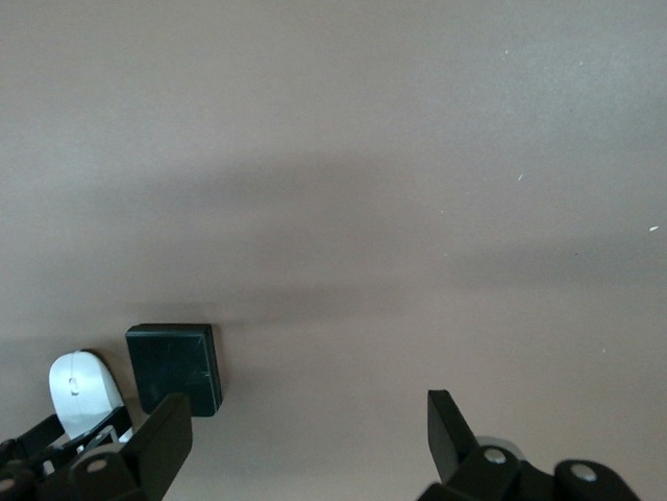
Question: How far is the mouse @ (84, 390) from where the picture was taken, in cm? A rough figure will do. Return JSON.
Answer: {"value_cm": 36}

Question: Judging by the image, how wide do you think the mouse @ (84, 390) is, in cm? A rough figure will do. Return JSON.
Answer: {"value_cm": 6}

